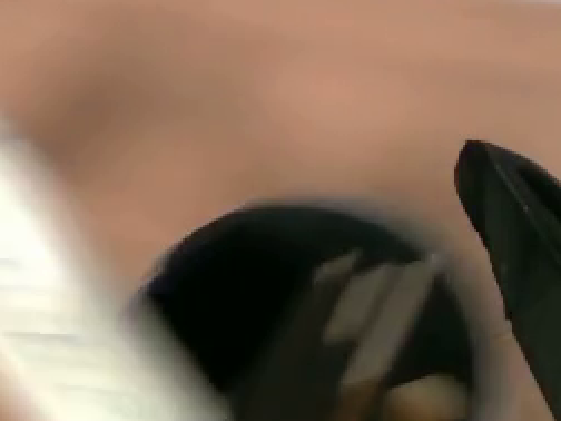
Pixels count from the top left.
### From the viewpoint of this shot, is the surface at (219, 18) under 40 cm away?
no

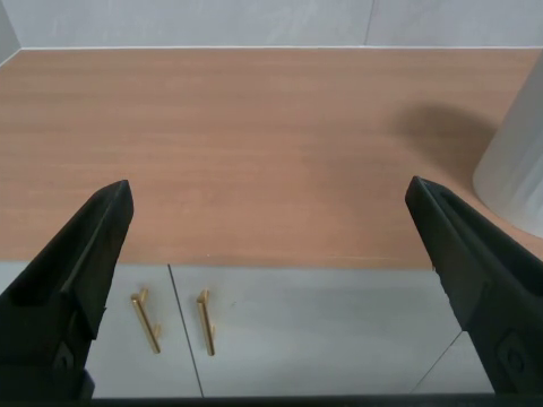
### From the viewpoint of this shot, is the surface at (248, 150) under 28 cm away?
no

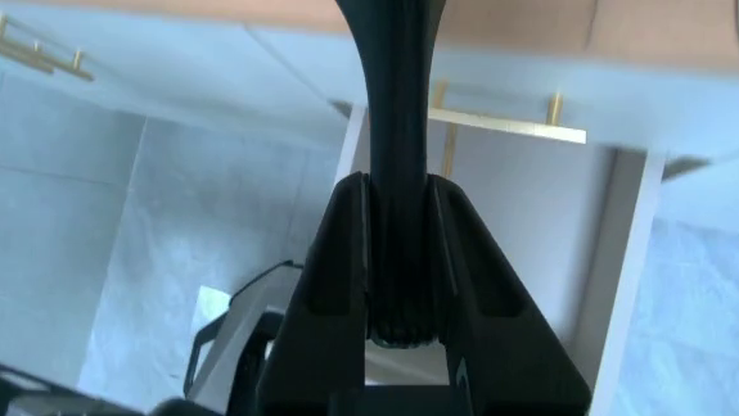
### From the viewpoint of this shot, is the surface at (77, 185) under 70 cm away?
no

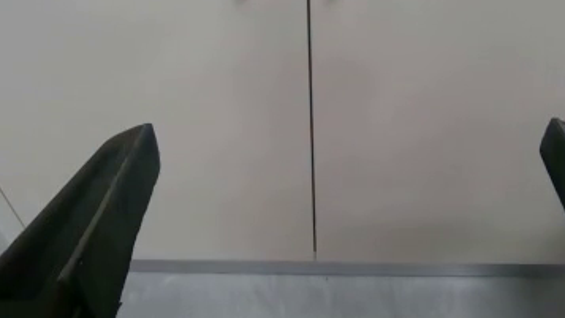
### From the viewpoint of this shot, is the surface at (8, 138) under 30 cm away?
no

